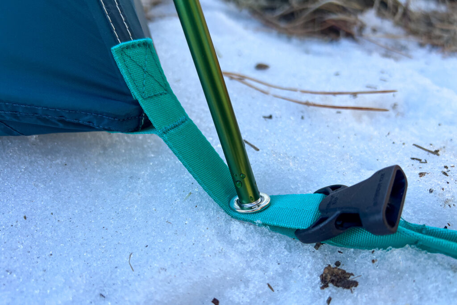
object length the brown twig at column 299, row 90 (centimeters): 12.3
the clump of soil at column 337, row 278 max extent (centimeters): 1.7
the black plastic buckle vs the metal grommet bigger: black plastic buckle
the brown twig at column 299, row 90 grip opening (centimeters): 0.2
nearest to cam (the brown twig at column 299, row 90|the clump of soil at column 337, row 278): clump of soil
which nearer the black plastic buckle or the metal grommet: black plastic buckle
